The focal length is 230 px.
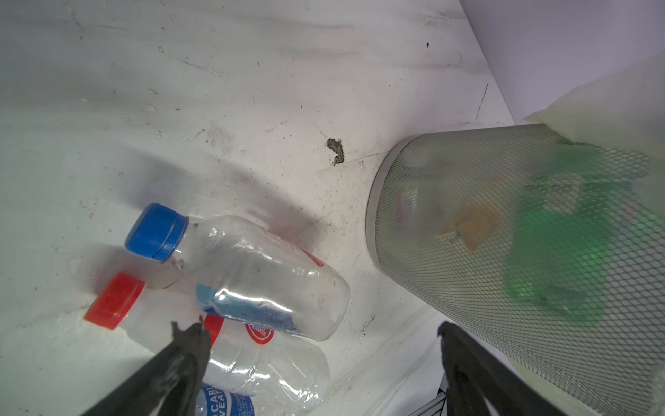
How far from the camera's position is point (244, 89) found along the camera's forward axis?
18.9 cm

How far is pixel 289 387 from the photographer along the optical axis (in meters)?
0.211

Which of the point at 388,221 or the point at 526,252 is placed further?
the point at 388,221

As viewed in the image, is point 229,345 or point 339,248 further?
point 339,248

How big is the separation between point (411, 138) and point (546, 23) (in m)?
0.286

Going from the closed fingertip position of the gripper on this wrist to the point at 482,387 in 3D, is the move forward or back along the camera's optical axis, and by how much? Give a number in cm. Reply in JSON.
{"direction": "back", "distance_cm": 2.3}

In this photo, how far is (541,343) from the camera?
178mm

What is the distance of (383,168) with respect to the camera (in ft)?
0.997

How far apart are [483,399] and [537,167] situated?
0.646 feet

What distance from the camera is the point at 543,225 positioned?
0.183 m

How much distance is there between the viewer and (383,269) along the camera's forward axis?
321 millimetres

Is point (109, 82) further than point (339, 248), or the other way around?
point (339, 248)

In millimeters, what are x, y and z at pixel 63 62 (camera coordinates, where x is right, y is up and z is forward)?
(-147, 74, 130)

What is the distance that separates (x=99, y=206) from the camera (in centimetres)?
15.0

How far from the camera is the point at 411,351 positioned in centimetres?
48.3

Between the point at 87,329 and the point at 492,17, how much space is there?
0.607 meters

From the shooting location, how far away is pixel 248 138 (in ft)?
0.650

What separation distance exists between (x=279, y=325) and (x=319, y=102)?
0.636 feet

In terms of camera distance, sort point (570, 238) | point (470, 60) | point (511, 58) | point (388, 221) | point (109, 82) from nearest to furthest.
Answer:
point (109, 82) < point (570, 238) < point (388, 221) < point (470, 60) < point (511, 58)

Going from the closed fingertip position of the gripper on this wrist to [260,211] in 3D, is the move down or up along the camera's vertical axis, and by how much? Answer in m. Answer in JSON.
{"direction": "up", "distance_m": 0.044}

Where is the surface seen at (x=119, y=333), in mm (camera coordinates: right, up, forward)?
(-153, -89, 171)

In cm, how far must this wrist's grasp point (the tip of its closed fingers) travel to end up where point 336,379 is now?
31.3

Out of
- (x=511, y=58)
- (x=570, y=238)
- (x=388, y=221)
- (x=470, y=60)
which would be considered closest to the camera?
(x=570, y=238)

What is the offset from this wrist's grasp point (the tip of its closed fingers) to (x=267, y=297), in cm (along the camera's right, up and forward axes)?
(-4.5, -1.4, 7.8)

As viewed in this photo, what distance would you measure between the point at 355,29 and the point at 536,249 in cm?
25.0

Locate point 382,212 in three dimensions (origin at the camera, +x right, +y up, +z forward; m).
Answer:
(0.069, -0.009, 0.293)

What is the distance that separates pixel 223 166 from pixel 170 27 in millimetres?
90
